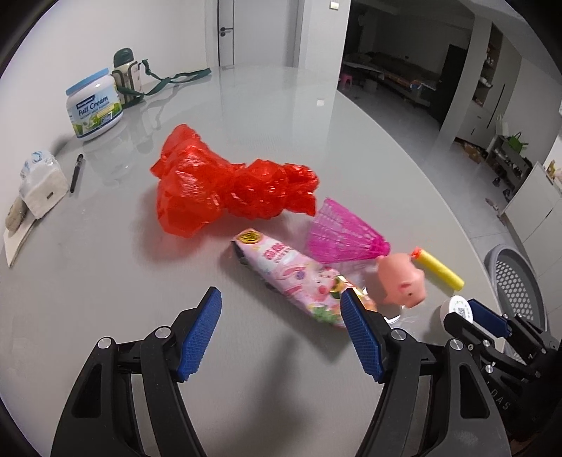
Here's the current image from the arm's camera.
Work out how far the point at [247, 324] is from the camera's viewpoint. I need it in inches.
6 inches
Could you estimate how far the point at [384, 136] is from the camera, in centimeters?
35 centimeters
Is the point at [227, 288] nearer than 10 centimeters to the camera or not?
no
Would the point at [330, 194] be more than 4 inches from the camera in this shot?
yes
